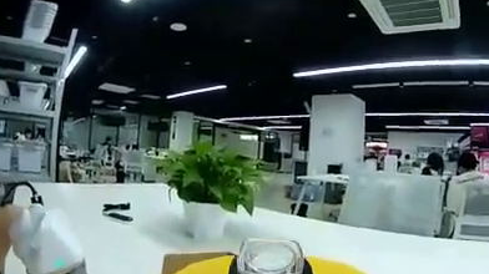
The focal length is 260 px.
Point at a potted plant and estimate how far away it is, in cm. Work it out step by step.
Location: (216, 179)
Opposite edges: (183, 200), (258, 164)
Apparent size = sqrt((258 - 183)^2 + (200 - 164)^2) = 83 px
True size: about 27.5 cm
Distance = focal length * true size / apparent size = 260 * 27.5 / 83 = 86.1 cm
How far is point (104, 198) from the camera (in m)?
1.168
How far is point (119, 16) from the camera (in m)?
2.871
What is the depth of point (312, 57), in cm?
381.5
